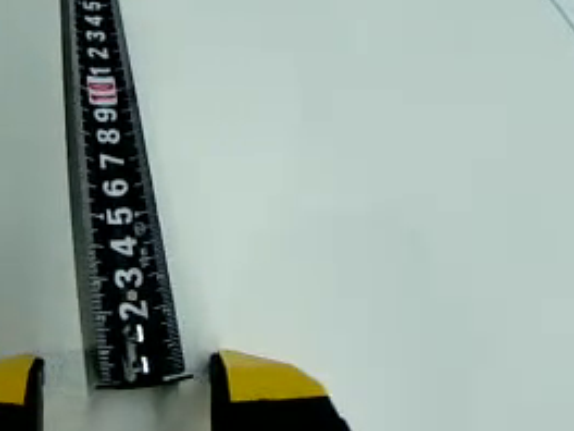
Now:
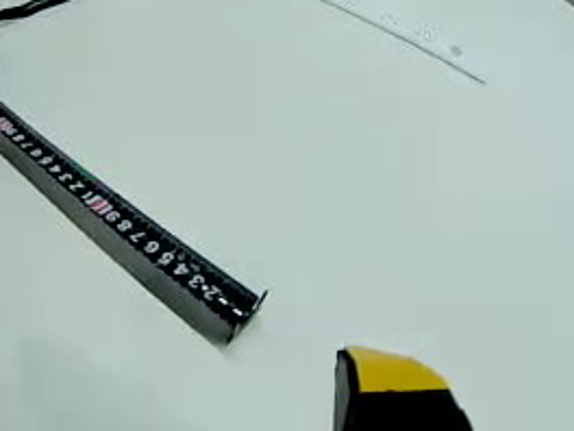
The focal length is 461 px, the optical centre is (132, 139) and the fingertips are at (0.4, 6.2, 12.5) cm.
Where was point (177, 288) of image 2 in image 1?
[94, 266]
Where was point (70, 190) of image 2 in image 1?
[85, 54]
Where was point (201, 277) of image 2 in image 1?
[141, 273]
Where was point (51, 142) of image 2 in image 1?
out of view
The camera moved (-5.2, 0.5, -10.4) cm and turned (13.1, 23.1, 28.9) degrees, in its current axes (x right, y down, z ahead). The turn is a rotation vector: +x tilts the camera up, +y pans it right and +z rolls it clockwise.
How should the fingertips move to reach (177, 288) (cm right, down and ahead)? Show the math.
Same point in image 1: (94, 266)
Lens distortion: small
Corrected for the turn = (94, 266) rotated by (-13.1, -23.1, -28.9) degrees = (-3, 460)
Parallax in x = -3 − 177 = -180 px
Pixels from centre = -3 − 132 = -135 px
Depth = (focal length × move right − pixels from centre × move ahead) ÷ parallax = (461 × (-5.2) − (-135) × (-10.4)) ÷ (-180) = (-2397.2 − 1404) ÷ (-180) = -3801.2 ÷ (-180) = 21.1 cm
Right of the camera ≈ 2.1 cm
Down from the camera ≈ 7.1 cm
Offset = (right, down, depth) − fingertips = (2.1, 7.1, 21.1) − (0.4, 6.2, 12.5) = (1.7, 0.9, 8.6) cm
Between the fingers? no
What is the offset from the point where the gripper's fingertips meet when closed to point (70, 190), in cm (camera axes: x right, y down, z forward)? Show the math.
Same point in image 1: (85, 54)
Lens distortion: small
Corrected for the turn = (85, 54) rotated by (-13.1, -23.1, -28.9) degrees = (-128, 242)
Parallax in x = -128 − 70 = -198 px
Pixels from centre = -128 − 132 = -260 px
Depth = (focal length × move right − pixels from centre × move ahead) ÷ parallax = (461 × (-5.2) − (-260) × (-10.4)) ÷ (-198) = (-2397.2 − 2704) ÷ (-198) = -5101.2 ÷ (-198) = 25.8 cm
Right of the camera = (x − centre x) × depth ÷ focal length = (70 − 132) × 25.8 ÷ 461 = -3.5 cm
Down from the camera = (y − centre y) × depth ÷ focal length = (190 − 139) × 25.8 ÷ 461 = 2.9 cm
Offset = (right, down, depth) − fingertips = (-3.5, 2.9, 25.8) − (0.4, 6.2, 12.5) = (-3.9, -3.3, 13.3) cm
Between the fingers? no
